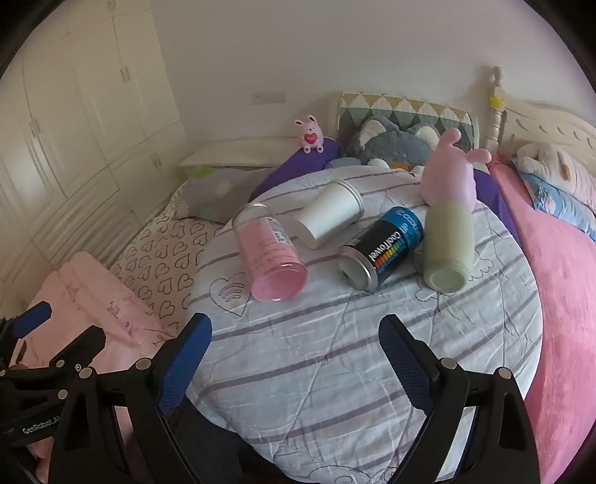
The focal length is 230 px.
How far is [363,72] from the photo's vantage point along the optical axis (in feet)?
2.78

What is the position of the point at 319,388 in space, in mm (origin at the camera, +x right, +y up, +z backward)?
(24, -130, -196)

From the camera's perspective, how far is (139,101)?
115.8 cm

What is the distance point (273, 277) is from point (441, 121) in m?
1.03

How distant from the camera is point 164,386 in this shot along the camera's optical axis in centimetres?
6.1

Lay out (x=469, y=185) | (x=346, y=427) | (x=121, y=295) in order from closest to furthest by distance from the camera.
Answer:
(x=346, y=427)
(x=469, y=185)
(x=121, y=295)

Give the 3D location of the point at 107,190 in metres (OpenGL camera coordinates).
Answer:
(-1.353, 0.476, -1.209)

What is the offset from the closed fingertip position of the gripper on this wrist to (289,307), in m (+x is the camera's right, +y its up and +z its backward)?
(-0.006, -0.024, -0.136)

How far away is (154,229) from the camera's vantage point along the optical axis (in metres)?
1.20

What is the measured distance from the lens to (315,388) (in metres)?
0.20

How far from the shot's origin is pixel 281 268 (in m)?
0.24

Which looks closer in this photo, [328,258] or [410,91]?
[328,258]

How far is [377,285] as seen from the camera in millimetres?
241

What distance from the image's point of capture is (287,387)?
0.659ft

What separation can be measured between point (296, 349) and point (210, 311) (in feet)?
0.40

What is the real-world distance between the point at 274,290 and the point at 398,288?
14.9cm

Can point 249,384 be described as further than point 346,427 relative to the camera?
Yes

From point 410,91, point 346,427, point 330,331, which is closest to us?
point 346,427

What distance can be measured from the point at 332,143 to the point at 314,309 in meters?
0.91

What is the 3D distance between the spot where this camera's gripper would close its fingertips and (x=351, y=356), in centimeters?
12.3

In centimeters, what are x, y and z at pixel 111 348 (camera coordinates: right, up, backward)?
(-49.0, -24.9, -43.5)

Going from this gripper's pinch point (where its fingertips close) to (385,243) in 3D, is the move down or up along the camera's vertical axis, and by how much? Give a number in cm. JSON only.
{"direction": "up", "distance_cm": 5.0}

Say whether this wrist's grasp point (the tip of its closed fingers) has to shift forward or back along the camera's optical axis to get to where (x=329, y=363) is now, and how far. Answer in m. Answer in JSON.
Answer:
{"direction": "forward", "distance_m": 0.084}

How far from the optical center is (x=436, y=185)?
0.32 meters

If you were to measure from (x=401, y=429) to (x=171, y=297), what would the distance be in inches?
36.04

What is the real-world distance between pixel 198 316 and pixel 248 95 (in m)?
1.57
